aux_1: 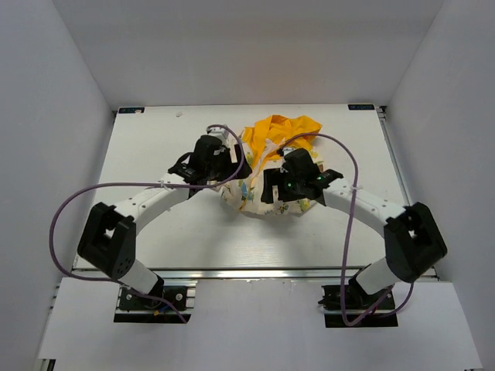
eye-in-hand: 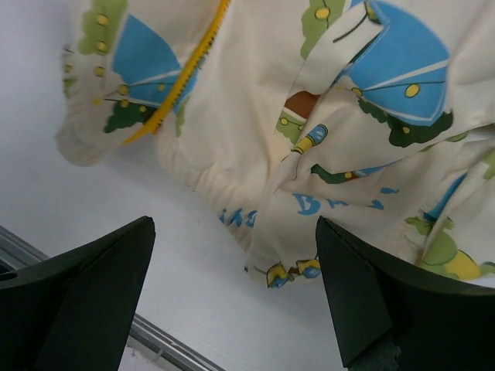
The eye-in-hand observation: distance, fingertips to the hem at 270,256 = 0.06 metres.
